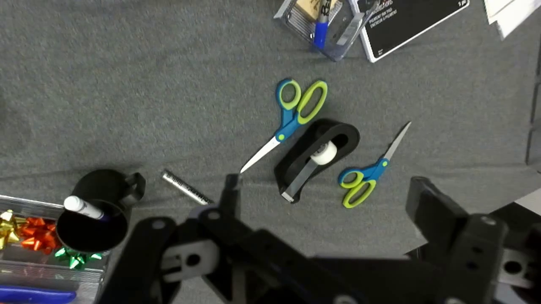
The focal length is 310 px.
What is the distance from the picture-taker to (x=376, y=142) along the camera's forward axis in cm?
59.7

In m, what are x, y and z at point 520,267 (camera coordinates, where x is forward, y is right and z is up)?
(0.113, 0.091, -0.042)

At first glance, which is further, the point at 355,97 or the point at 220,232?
the point at 355,97

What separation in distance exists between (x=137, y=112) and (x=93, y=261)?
0.821 ft

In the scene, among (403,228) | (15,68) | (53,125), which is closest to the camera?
(15,68)

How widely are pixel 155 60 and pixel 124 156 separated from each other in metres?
0.152

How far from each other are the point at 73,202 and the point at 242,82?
10.86 inches

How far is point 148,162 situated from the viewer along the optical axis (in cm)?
48.5

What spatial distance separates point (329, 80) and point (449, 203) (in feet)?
1.365

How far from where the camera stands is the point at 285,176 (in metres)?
0.496

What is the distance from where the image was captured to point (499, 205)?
78.3cm

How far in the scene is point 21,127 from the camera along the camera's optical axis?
0.419 metres

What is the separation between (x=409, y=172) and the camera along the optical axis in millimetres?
652

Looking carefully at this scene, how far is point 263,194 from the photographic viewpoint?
567mm

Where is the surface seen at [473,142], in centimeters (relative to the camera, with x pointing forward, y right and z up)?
(67.2, 43.9, 2.3)

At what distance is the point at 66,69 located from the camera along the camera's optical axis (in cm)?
40.7

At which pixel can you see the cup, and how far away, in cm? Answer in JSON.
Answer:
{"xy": [91, 232], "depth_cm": 43.1}

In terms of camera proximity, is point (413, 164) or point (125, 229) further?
point (413, 164)
